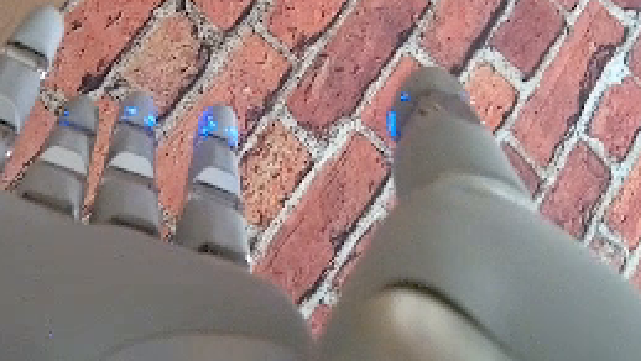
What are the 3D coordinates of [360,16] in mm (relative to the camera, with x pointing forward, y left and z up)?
(571, -37, 156)

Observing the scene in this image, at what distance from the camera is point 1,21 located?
342mm

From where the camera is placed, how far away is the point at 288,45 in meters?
0.54

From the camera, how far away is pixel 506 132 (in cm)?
64.0

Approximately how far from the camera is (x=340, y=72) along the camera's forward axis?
1.848 ft

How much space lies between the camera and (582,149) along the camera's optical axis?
2.231ft

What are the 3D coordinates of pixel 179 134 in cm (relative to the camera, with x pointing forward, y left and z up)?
(49.9, 13.2, 3.9)

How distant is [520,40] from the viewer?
2.127ft

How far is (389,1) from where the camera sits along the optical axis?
58.4 cm

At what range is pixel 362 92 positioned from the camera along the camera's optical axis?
57.3 cm

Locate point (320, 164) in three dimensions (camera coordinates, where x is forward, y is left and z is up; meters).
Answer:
(0.556, 0.004, 0.016)

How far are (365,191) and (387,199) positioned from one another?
0.99 inches

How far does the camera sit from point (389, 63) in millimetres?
586
